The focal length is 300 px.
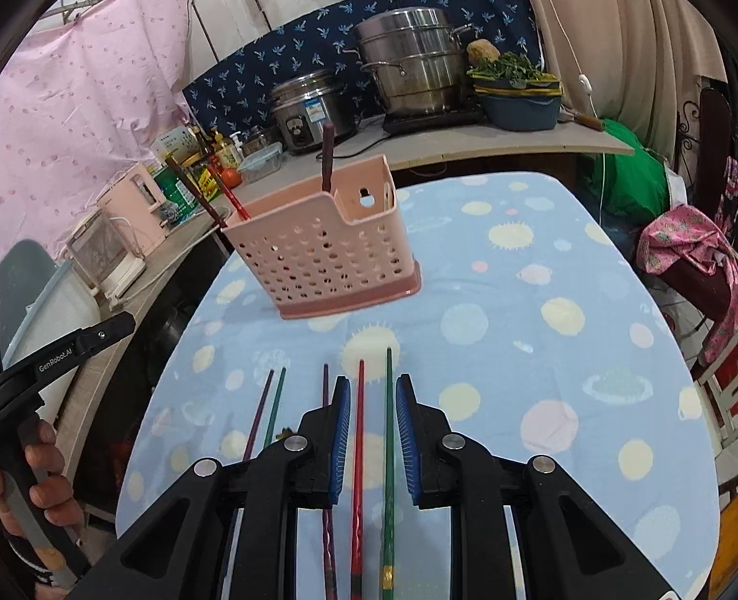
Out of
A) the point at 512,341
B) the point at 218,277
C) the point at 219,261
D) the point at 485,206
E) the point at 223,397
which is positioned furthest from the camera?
the point at 219,261

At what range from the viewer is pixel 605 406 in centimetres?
17.4

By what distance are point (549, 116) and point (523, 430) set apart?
712 mm

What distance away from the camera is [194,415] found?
1.014ft

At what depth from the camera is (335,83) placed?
761 mm

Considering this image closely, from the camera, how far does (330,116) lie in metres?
0.795

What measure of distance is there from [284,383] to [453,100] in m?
0.797

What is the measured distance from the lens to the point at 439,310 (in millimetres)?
303

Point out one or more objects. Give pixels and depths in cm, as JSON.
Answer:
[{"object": "pink holder", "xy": [328, 245], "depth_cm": 29.7}]

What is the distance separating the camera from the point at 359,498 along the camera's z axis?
195 mm

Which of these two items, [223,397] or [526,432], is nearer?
[526,432]

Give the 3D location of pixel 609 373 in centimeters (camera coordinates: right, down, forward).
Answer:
(20.9, 6.1, 19.0)

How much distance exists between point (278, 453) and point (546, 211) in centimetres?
45.2

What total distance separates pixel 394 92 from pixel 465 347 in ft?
2.356

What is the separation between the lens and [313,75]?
707mm

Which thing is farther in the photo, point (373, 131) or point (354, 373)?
point (373, 131)

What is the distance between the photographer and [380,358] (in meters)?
0.287

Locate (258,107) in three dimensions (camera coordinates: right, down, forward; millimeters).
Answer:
(-469, -821, 1007)
